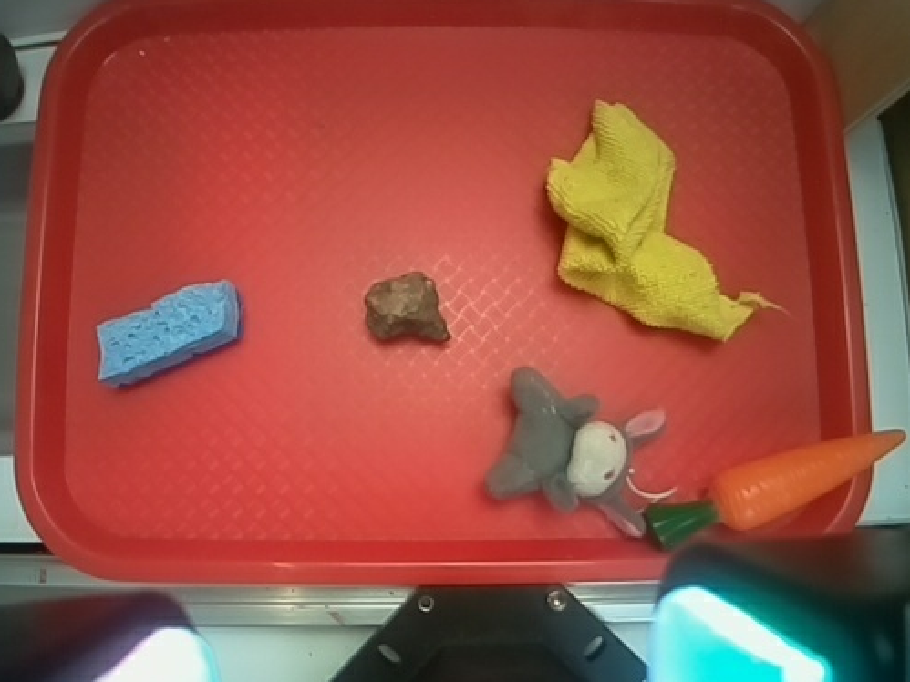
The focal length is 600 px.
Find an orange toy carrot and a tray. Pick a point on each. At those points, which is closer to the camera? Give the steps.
Orange toy carrot: pixel (790, 480), depth ≈ 27.2 cm
Tray: pixel (436, 84), depth ≈ 30.5 cm
Comparison: 27.2 < 30.5
Closer to the camera: orange toy carrot
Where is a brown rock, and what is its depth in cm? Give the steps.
Pixel: (407, 307)
Edge pixels: (365, 308), (440, 308)
Size in the image = 440 − 365 = 75 px
Actual size ≈ 3.4 cm
Depth = focal length × actual size ÷ size in the image = 600 × 3.4 ÷ 75 = 27.2 cm
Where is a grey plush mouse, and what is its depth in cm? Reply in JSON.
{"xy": [566, 442], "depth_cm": 26.3}
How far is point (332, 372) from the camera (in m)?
0.29
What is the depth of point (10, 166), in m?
0.30
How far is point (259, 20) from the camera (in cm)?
30.3
